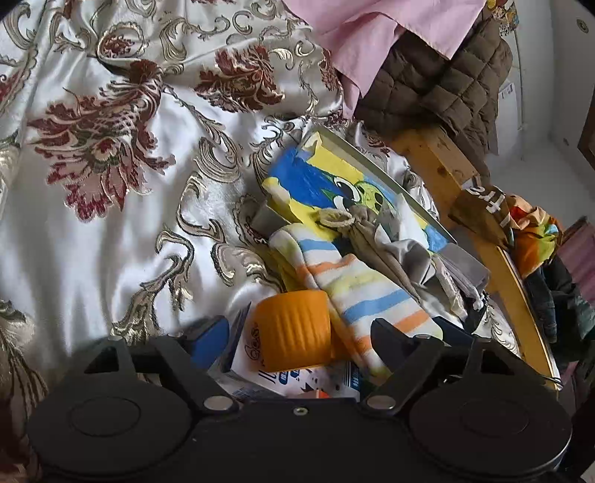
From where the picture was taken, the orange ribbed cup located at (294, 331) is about fourteen centimetres away.
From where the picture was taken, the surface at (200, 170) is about twenty-three centimetres away.
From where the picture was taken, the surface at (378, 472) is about four centimetres away.
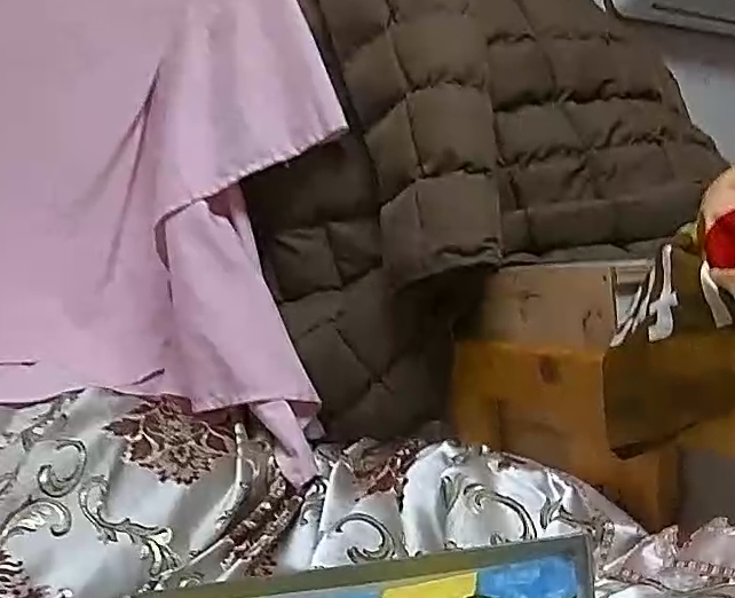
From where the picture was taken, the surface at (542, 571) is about fifty-three centimetres away.
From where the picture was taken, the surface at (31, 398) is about ninety centimetres away.
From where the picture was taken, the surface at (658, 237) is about eighty-nine centimetres away.
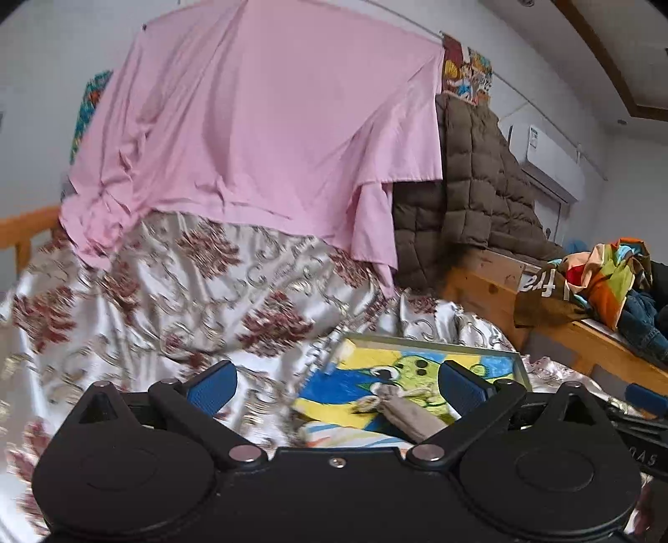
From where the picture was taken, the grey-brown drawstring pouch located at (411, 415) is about thirty-seven centimetres away.
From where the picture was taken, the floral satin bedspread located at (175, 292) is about fifty-six centimetres away.
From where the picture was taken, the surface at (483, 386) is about ten centimetres away.
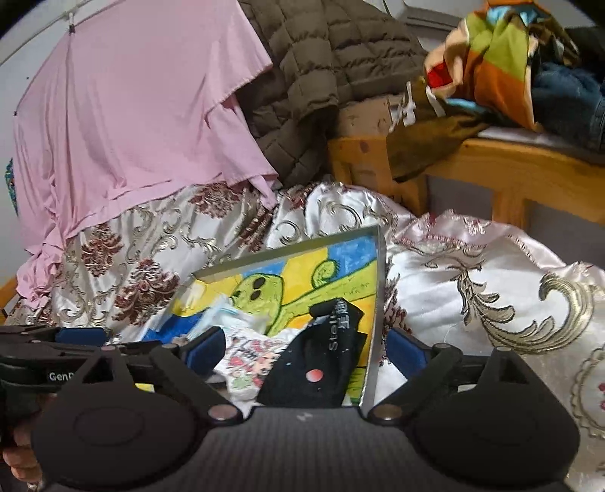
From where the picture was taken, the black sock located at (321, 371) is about twenty centimetres away.
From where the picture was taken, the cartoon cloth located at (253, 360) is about twenty-two centimetres away.
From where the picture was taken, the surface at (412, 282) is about twenty-six centimetres away.
